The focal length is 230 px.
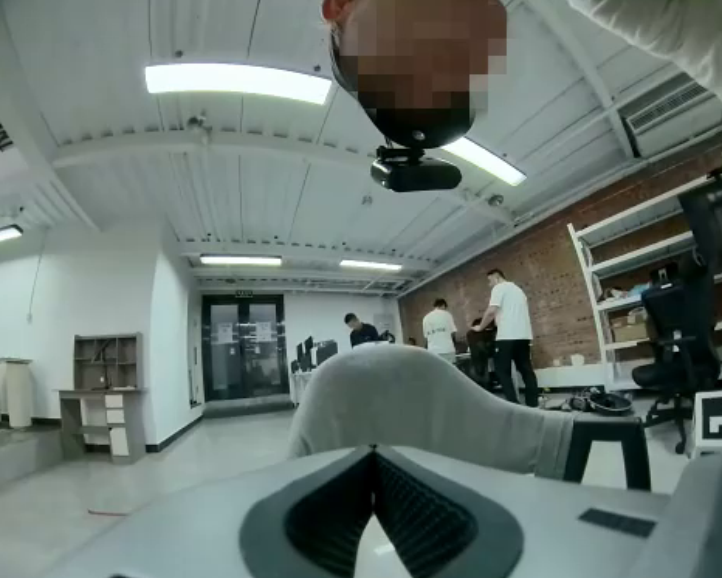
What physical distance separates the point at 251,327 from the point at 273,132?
148.64 inches

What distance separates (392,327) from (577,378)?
13.334 feet

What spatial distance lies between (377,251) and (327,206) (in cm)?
174.6

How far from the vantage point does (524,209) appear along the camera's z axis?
3501 millimetres

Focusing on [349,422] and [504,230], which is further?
[504,230]

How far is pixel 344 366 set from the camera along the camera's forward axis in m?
0.360

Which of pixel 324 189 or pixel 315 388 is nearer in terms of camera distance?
pixel 315 388

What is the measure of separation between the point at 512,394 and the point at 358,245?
3495 millimetres

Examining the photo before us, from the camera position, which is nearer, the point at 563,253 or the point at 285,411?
the point at 563,253

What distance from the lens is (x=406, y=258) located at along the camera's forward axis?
5107 millimetres

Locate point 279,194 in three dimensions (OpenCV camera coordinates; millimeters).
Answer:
(-1033, -1234, 2898)

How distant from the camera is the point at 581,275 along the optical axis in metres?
2.557

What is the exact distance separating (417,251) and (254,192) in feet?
10.928

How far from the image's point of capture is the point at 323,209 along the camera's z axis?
3.344 metres

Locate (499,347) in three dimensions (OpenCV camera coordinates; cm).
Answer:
(154.4, 61.4, 229.5)

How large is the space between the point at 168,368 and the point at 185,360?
0.808m

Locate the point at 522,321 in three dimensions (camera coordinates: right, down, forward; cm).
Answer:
(178.8, 30.7, 224.8)

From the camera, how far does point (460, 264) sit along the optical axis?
4.688m

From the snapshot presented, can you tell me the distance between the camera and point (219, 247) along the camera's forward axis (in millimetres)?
3604

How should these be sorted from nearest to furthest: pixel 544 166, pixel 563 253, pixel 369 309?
1. pixel 544 166
2. pixel 563 253
3. pixel 369 309

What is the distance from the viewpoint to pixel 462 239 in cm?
450.7

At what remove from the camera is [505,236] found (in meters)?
3.673

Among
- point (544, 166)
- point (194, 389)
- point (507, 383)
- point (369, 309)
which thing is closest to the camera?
point (507, 383)
